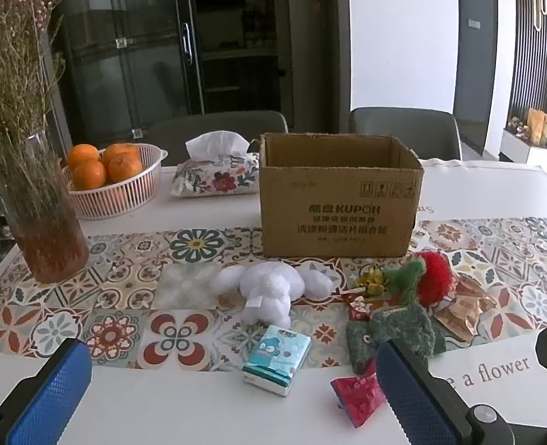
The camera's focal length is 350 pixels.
Looking at the surface at column 462, row 123 and the surface at column 72, row 185, the camera sits closer to the surface at column 72, row 185.
The surface at column 419, row 71 sits 1517 mm from the camera.
Looking at the surface at column 94, row 246 and the surface at column 236, row 157, the one further back is the surface at column 236, row 157.
